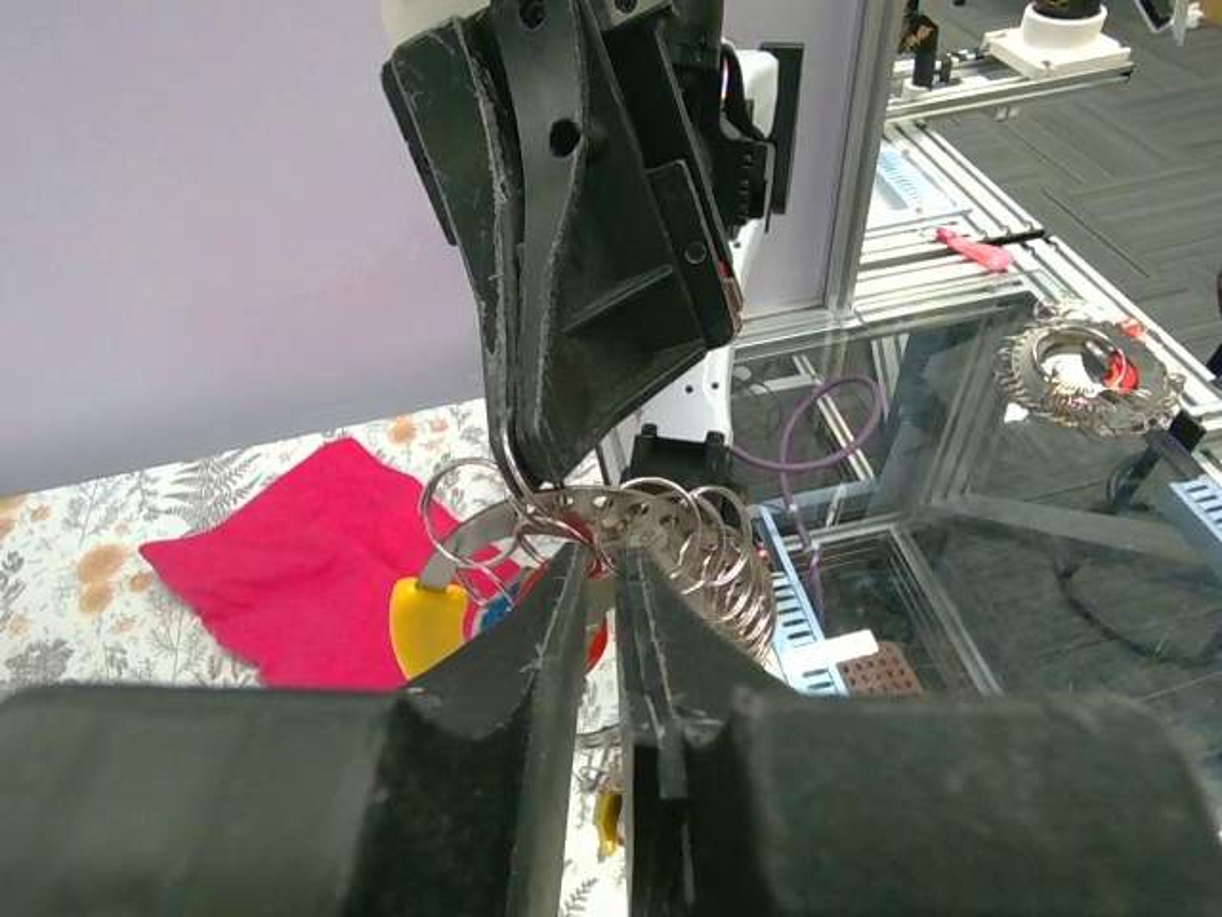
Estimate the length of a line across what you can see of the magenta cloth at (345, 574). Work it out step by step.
True size ≈ 18.5 cm
Endpoints: (220, 644), (424, 531)
Size in the image = √((424 - 220)² + (644 - 531)²) = 233 px
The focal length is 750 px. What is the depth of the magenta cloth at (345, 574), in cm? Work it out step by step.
Depth = focal length · true size / size in the image = 750 · 18.5 / 233 = 59.5 cm
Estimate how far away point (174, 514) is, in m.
0.720
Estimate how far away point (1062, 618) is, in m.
0.566
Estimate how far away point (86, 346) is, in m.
0.714
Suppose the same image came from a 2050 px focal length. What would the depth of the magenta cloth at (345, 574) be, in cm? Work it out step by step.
Depth = focal length · true size / size in the image = 2050 · 18.5 / 233 = 162.8 cm
